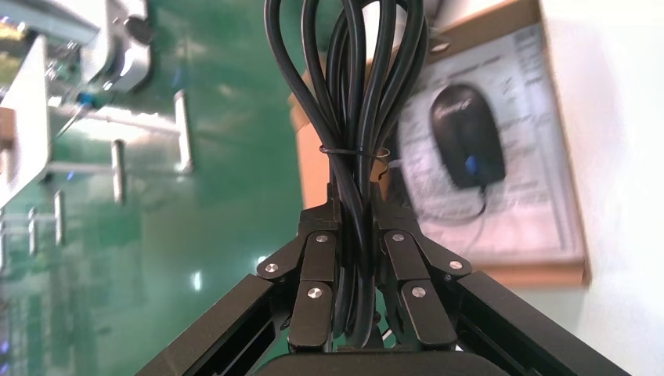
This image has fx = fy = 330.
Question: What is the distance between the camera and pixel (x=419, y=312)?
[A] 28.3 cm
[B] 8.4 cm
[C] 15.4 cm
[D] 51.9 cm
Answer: B

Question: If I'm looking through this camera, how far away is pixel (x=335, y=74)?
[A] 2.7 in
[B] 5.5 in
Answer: B

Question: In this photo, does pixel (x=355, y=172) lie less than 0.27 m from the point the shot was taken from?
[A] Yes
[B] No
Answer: A

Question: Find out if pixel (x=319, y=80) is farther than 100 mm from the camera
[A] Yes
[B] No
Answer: A

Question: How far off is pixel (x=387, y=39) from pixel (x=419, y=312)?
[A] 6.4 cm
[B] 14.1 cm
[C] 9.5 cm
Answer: C

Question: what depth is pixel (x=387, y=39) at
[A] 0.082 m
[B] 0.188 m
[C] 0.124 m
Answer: C

